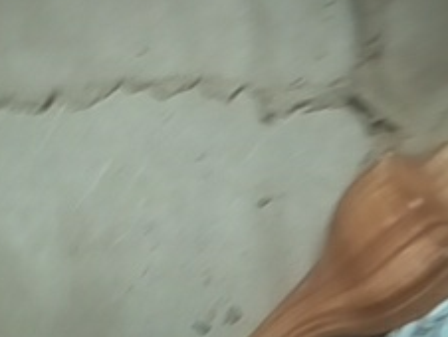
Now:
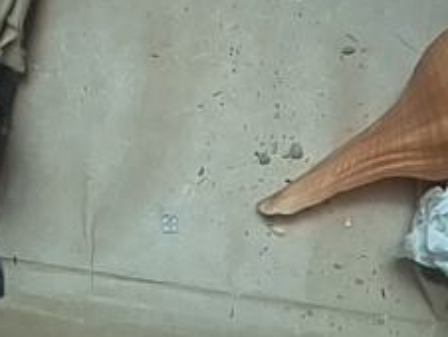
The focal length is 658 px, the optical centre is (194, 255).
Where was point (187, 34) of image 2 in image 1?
[100, 224]
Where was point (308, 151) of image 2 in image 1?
[246, 312]
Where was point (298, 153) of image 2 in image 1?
[236, 316]
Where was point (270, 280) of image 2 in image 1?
out of view
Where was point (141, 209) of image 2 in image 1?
out of view
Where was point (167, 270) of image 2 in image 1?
out of view
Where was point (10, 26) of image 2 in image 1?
out of view
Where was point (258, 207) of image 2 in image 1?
out of view
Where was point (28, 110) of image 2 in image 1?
out of view
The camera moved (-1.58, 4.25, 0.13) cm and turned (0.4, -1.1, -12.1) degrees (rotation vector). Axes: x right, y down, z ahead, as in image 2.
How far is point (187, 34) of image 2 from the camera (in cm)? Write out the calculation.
Match in image 1: (100, 224)
Lens distortion: small
Without the rotation = (100, 224) rotated by (-0.4, 1.1, 12.1) degrees = (121, 211)
Parallax in y = 211 - 34 = 177 px
Pixels from centre = 211 - 255 = -44 px
Depth = (focal length * move down - pixels from centre * move ahead) / parallax = (658 * 4.25 - (-44) * 0.13) / 177 = (2796.5 - (-5.72)) / 177 = 2802.22 / 177 = 15.8 cm
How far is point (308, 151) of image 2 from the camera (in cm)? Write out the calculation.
Match in image 1: (246, 312)
Lens distortion: small
Without the rotation = (246, 312) rotated by (-0.4, 1.1, 12.1) degrees = (245, 328)
Parallax in y = 328 - 151 = 177 px
Pixels from centre = 328 - 255 = 73 px
Depth = (focal length * move down - pixels from centre * move ahead) / parallax = (658 * 4.25 - 73 * 0.13) / 177 = (2796.5 - 9.49) / 177 = 2787.01 / 177 = 15.7 cm
